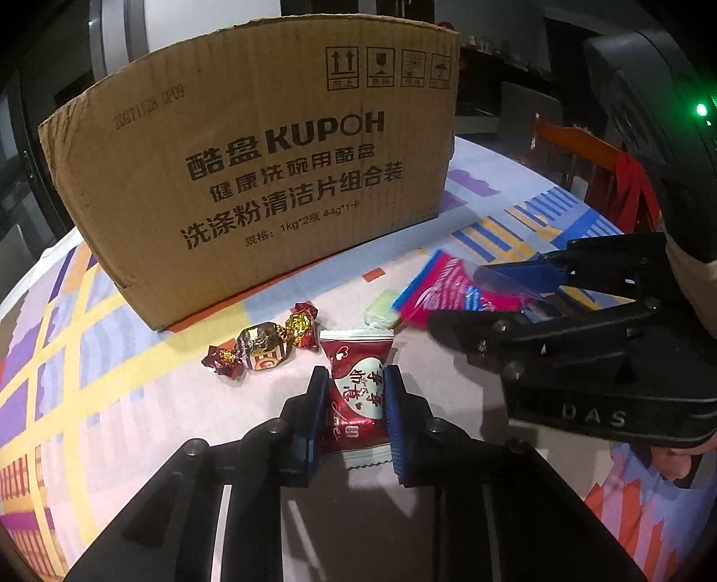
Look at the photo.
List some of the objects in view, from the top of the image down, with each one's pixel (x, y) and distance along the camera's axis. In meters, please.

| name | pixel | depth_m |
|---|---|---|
| gray chair | [520, 104] | 0.850 |
| pale green candy | [380, 314] | 0.142 |
| gold wrapped candy | [264, 346] | 0.122 |

